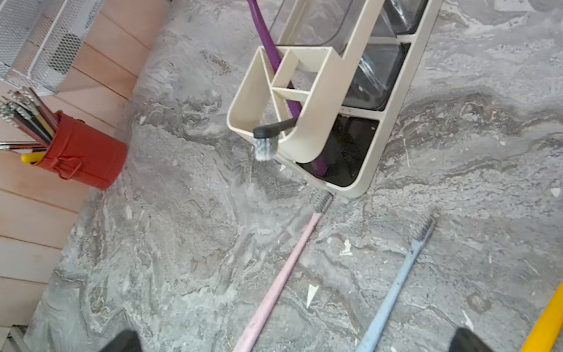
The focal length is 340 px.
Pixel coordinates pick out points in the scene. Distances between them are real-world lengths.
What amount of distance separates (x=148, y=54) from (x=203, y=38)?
21.9 cm

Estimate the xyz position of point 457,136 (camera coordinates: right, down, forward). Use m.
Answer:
(0.147, -0.031, 0.277)

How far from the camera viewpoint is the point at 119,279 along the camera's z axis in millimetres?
525

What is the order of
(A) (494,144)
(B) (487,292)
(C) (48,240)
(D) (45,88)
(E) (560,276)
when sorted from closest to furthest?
1. (E) (560,276)
2. (B) (487,292)
3. (A) (494,144)
4. (D) (45,88)
5. (C) (48,240)

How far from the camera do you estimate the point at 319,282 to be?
31.4cm

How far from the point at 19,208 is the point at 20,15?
0.323m

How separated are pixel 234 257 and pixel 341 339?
155mm

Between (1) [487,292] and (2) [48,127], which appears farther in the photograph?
(2) [48,127]

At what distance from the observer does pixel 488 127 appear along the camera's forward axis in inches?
10.35

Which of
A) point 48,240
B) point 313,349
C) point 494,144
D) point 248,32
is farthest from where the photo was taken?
point 48,240

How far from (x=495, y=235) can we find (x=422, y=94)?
5.25 inches

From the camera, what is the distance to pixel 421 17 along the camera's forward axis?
1.042 ft

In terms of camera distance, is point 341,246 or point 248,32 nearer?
point 341,246

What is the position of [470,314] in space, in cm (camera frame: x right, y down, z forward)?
(12.9, 8.8, 23.3)

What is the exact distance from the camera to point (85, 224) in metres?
0.662

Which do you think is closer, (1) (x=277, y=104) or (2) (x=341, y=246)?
(1) (x=277, y=104)

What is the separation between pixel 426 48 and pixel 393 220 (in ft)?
0.532

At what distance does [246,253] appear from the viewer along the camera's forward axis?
1.259ft

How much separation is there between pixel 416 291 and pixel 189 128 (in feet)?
1.368

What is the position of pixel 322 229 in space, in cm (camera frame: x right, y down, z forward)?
(3.9, 4.7, 33.1)

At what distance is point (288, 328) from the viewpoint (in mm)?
319

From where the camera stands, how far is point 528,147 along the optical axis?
24.1 cm

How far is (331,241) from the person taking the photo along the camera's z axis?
12.61 inches
